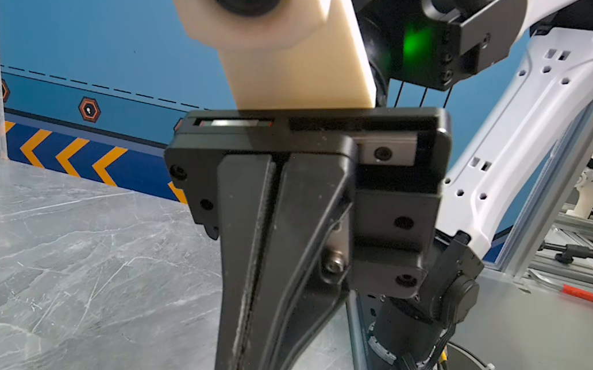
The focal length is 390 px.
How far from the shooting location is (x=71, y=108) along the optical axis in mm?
705

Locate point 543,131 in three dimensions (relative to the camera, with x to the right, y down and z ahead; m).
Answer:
(0.208, -0.040, 0.389)

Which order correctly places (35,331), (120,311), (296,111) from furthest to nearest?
(120,311)
(35,331)
(296,111)

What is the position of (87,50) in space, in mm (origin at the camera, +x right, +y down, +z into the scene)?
(-383, -230, 676)

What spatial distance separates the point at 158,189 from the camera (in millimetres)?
743

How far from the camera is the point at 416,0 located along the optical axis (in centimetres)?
21.7

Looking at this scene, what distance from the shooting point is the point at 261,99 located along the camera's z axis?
149 mm

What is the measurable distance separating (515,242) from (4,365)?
0.77 meters

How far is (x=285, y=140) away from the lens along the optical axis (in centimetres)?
13.9

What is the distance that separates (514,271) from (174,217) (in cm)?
59.4

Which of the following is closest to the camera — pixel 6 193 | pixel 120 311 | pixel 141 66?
pixel 120 311

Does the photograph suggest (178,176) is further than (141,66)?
No

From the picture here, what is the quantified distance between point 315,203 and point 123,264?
1.390 ft

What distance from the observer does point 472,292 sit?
0.39 meters

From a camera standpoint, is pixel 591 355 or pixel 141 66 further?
pixel 141 66

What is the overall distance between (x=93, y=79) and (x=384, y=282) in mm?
707

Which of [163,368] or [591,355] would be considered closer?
[163,368]

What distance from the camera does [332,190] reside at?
0.410ft

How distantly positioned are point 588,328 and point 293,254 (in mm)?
693

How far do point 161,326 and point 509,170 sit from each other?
0.36m

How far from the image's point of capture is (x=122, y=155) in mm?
727

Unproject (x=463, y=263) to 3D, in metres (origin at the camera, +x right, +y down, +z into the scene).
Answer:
(0.146, 0.069, 0.378)

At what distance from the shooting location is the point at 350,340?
454mm
